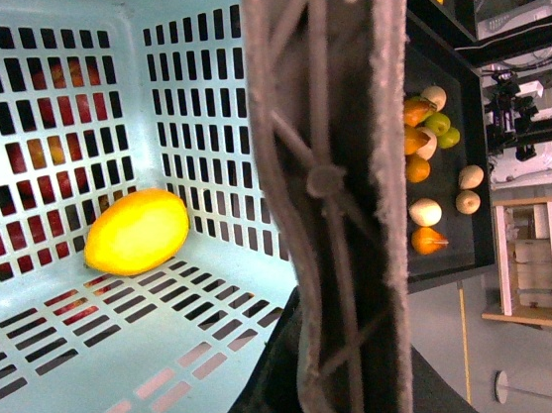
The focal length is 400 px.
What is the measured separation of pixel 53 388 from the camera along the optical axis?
0.733 ft

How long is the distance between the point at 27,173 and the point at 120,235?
0.074 m

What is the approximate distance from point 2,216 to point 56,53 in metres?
0.119

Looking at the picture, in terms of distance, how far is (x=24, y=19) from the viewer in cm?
26.4

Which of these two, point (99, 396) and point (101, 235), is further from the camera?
point (101, 235)

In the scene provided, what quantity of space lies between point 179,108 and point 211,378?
0.199 metres

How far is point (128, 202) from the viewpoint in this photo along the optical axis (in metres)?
0.310

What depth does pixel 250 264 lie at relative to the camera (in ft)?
1.046

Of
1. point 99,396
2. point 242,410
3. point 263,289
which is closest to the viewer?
point 242,410

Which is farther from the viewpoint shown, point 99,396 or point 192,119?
point 192,119

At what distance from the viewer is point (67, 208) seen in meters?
0.307

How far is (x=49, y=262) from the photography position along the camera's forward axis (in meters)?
0.304

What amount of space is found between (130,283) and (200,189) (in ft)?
0.301

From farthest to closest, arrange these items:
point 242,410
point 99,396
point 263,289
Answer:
point 263,289, point 99,396, point 242,410

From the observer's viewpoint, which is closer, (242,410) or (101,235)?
(242,410)

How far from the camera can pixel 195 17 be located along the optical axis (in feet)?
0.889

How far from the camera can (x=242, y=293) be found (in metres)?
0.295

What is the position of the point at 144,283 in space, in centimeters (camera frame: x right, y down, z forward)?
(-10.2, 6.0, 30.9)

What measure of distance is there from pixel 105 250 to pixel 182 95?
0.137m

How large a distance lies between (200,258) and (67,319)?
4.25 inches

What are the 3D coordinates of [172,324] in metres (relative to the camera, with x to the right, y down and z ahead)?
(-0.069, 0.079, 0.266)

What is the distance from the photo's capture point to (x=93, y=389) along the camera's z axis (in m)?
0.221

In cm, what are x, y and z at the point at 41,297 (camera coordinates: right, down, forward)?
(-17.3, 6.7, 29.5)
